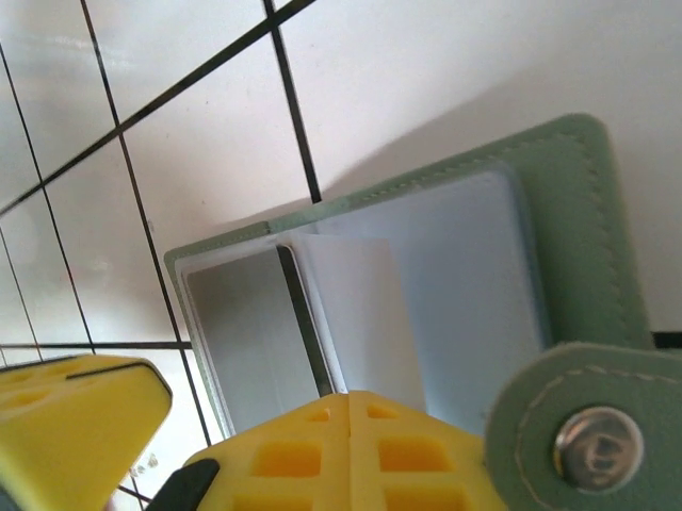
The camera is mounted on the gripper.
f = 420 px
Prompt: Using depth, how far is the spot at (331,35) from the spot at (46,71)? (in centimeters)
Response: Approximately 18.0cm.

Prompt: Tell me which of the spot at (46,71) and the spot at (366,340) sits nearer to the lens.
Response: The spot at (366,340).

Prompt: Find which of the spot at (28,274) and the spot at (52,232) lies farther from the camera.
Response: The spot at (28,274).

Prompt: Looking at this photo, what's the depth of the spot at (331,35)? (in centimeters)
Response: Approximately 11.2cm.

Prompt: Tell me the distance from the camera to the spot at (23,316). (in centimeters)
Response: Approximately 31.9cm.

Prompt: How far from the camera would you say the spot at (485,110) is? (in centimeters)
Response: Approximately 9.4cm.

